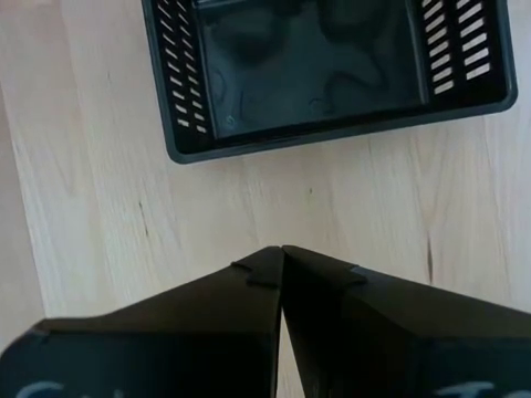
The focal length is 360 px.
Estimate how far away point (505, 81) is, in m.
0.151
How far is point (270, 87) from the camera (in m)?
0.208
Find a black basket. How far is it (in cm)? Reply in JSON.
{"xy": [322, 66], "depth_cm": 20.6}
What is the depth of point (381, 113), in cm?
20.4
